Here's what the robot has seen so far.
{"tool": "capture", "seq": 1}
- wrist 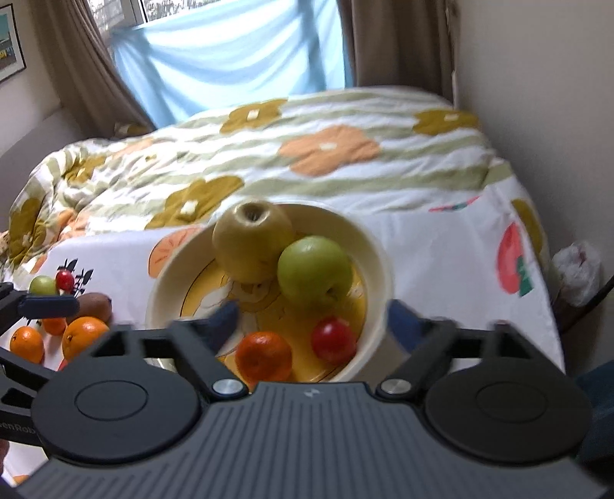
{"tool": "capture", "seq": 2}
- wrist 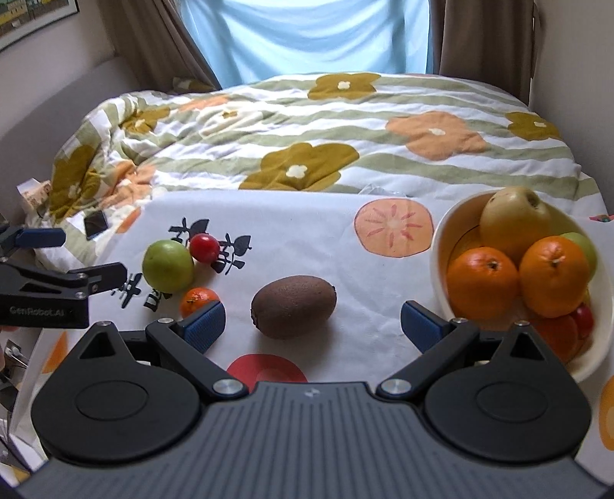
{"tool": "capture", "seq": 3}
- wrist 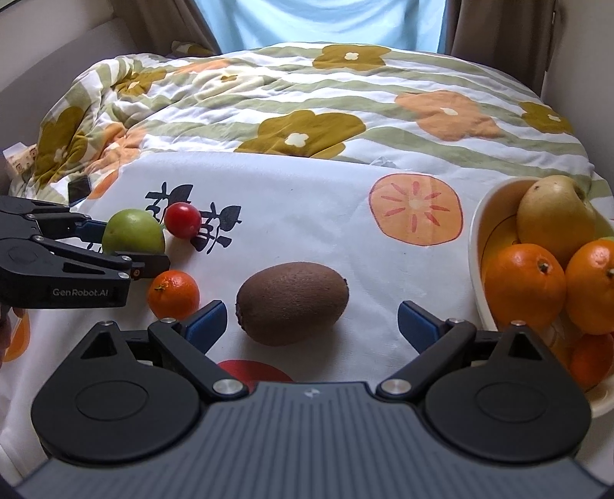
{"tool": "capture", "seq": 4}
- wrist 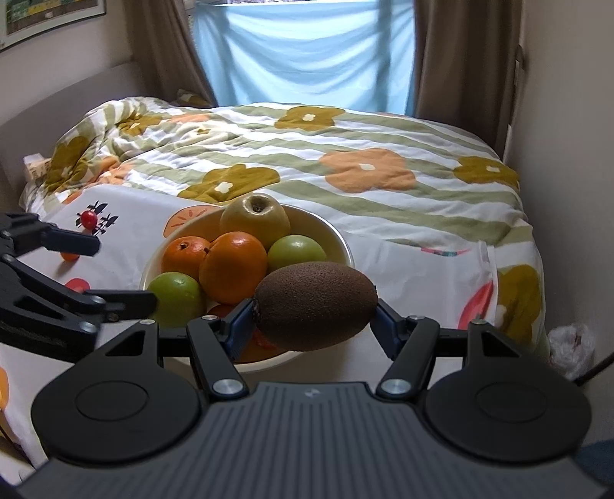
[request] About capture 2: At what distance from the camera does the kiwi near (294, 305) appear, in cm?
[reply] ~20.0 centimeters
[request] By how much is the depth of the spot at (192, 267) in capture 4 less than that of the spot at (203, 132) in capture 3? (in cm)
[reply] 46.8 centimeters
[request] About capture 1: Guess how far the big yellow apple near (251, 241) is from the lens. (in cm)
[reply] ~21.6 centimeters
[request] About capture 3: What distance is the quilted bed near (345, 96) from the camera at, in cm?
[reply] ~70.9 centimeters
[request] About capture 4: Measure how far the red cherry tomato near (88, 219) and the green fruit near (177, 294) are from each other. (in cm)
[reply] ~29.9 centimeters
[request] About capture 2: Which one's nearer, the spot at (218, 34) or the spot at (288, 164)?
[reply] The spot at (288, 164)
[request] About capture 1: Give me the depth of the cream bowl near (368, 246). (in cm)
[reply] ~22.5 centimeters
